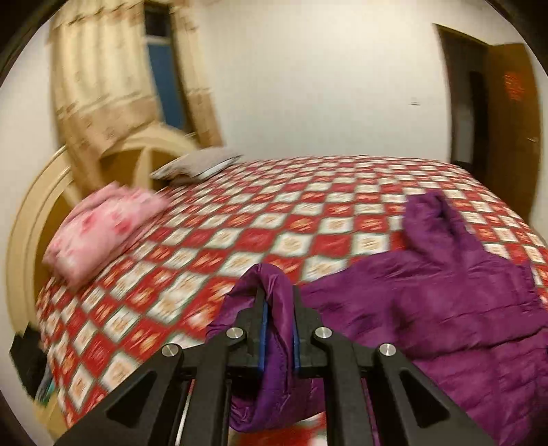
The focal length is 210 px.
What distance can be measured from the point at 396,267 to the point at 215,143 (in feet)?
5.874

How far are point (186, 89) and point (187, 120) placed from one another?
291 millimetres

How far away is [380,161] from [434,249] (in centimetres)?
90.9

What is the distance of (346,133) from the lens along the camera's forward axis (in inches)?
74.53

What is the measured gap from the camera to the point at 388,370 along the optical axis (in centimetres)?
4.7

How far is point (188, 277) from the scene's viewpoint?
445 mm

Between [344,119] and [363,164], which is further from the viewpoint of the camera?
[344,119]

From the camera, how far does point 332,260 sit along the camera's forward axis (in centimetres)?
43.1

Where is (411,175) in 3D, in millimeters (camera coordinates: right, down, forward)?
(647, -233, 829)

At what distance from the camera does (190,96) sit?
57.63 inches

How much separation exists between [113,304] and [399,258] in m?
0.644

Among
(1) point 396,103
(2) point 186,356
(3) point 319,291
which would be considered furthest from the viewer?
(1) point 396,103

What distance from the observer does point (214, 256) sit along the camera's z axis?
504 mm

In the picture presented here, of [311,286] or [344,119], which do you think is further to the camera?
[344,119]

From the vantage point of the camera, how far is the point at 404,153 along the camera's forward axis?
5.908 feet

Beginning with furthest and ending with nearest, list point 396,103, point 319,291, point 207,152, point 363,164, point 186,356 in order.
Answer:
1. point 396,103
2. point 207,152
3. point 363,164
4. point 319,291
5. point 186,356

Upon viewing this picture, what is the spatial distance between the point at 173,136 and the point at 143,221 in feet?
3.145

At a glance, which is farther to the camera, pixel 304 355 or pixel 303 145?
pixel 303 145

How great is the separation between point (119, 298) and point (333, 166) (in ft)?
3.589

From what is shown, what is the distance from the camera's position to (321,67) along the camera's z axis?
161.5 centimetres

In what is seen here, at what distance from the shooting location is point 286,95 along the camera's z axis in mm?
1847

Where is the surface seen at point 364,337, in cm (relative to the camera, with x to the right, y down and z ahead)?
(12.3, 15.3, 23.7)

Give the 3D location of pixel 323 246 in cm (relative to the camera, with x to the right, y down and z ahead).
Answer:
(11.4, 5.3, 48.0)
